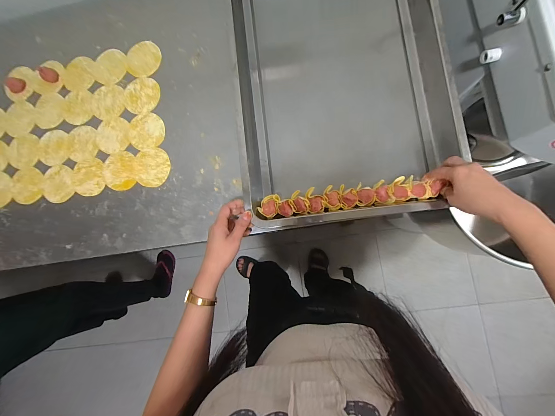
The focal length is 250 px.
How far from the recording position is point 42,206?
53.7 centimetres

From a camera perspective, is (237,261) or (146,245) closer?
(146,245)

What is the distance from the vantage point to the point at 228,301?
1210 millimetres

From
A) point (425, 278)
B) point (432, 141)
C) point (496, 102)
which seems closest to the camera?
point (432, 141)

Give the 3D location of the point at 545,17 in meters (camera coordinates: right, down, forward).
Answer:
(0.419, -0.297, 0.387)

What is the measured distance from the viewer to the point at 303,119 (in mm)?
507

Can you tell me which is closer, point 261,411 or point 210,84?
point 261,411

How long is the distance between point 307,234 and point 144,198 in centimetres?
85.8

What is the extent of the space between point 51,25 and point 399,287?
4.965 ft

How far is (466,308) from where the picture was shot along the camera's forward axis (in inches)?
44.77

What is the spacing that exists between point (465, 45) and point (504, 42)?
0.118 m

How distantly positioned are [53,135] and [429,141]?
77.4cm

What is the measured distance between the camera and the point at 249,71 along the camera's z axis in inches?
20.06

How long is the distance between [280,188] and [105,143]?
388mm

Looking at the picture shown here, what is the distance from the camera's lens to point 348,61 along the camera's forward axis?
51.2cm

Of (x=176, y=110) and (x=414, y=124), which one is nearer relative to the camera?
(x=414, y=124)

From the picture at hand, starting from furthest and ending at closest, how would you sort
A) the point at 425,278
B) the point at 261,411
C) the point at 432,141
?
the point at 425,278
the point at 432,141
the point at 261,411

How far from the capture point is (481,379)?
1079mm

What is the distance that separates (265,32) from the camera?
519mm

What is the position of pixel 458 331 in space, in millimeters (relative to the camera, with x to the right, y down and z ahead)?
(835, 569, 1141)

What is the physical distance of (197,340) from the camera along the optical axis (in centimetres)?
36.5

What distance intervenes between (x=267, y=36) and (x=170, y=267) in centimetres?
110.6

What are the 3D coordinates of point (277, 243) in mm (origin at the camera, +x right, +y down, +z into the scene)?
(-1, 186, 1293)
